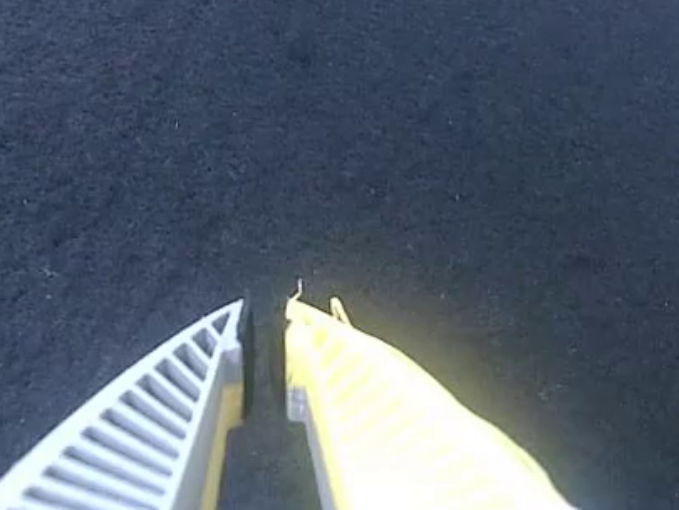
> Checking: how far is the spot at pixel (589, 455) from the spot at pixel (42, 121), in inches?
roughly 6.9 inches
> What's the camera's distance to the spot at pixel (42, 121), in inches?
roughly 8.8 inches
> Estimate how far from the lens the spot at pixel (195, 403) is. Report lengths in inches.
roughly 4.1 inches
> I want to know how far the spot at pixel (575, 111) is from the camera. Report lengths in inches.
roughly 10.0 inches
